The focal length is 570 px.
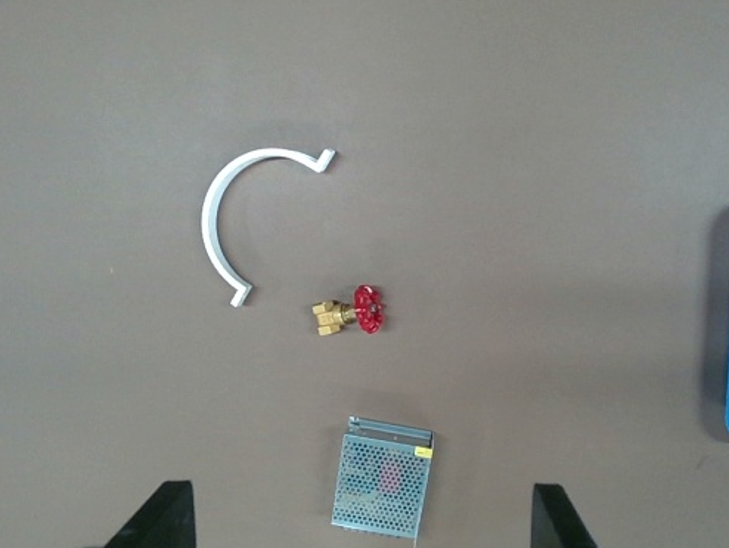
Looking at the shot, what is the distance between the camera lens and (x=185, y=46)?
2.085ft

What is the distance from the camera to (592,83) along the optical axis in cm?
58.9

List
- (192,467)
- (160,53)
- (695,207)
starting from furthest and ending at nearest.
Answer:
(192,467)
(160,53)
(695,207)

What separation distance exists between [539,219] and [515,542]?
377 millimetres

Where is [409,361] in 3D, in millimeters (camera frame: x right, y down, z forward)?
(51, 99, 641)

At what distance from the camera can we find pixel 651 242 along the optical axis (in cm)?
59.7

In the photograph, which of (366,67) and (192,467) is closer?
(366,67)

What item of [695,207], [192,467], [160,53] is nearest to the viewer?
[695,207]

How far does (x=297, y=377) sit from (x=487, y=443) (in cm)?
23.1

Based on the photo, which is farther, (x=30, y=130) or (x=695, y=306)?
(x=30, y=130)

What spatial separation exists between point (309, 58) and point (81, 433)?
51.2cm

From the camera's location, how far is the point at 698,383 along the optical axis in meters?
0.605

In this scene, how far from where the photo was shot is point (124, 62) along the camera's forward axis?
64.5 cm

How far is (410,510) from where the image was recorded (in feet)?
2.059

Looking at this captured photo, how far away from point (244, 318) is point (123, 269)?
15.0 cm

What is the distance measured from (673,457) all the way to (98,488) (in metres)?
0.682

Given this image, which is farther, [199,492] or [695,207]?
[199,492]

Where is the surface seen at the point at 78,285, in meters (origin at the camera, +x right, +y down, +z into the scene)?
(-0.329, 0.014, 0.678)

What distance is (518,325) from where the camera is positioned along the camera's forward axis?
623mm

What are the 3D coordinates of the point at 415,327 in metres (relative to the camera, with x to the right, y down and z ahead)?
(0.057, 0.060, 0.637)

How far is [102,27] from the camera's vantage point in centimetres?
64.4

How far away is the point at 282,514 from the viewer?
2.226 feet

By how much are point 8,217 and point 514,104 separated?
1.912 ft
